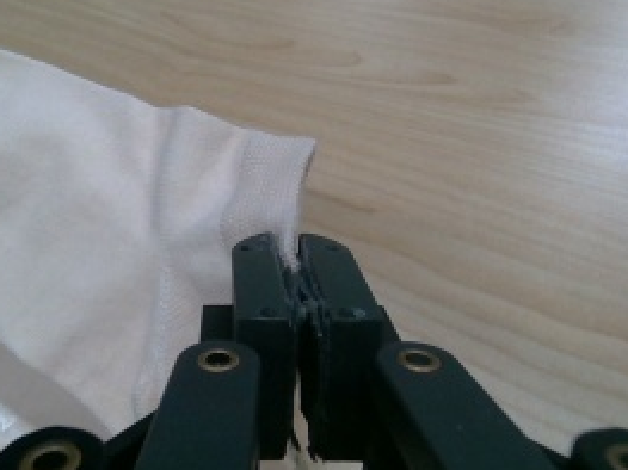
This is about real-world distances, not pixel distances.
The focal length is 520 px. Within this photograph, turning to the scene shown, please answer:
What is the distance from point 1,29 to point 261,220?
33.4 cm

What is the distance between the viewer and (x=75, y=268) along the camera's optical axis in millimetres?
125

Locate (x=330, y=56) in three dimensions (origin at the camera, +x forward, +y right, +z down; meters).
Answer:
(0.291, 0.008, -0.098)

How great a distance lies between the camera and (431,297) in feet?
0.66

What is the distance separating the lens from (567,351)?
186 millimetres

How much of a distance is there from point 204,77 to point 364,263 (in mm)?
151

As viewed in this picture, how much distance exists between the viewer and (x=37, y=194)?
0.442ft

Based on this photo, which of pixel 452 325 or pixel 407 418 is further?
pixel 452 325

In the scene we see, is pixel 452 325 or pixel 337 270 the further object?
pixel 452 325

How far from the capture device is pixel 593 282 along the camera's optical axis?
201 millimetres

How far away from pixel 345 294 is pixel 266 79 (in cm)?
22.2

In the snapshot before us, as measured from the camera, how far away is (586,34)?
0.29 m

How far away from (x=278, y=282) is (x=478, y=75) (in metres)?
0.22

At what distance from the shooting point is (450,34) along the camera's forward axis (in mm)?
296

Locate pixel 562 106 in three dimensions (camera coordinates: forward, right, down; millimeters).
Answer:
(257, 113, -59)

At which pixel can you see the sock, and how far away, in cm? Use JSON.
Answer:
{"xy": [37, 230], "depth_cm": 13.2}

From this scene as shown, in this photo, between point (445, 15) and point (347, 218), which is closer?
point (347, 218)

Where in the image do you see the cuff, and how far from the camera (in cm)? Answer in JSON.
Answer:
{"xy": [266, 192], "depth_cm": 11.8}

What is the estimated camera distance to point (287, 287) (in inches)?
3.65
